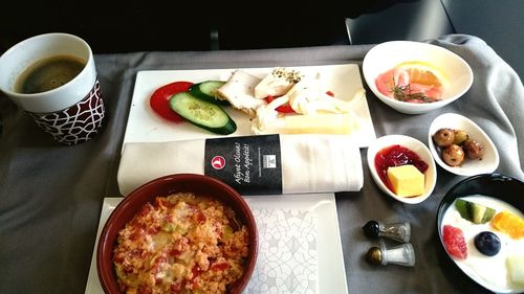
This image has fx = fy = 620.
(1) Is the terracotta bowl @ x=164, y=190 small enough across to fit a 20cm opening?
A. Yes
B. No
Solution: A
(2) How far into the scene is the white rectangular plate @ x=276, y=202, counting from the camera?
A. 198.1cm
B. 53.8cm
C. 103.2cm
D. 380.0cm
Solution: B
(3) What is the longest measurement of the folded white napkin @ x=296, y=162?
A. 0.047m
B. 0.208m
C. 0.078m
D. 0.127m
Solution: B
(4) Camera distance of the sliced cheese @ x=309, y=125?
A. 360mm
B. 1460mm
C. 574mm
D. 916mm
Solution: C
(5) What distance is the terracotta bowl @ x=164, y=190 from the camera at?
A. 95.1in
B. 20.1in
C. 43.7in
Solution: B
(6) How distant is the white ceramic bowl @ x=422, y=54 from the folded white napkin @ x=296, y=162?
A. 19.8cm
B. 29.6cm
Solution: A
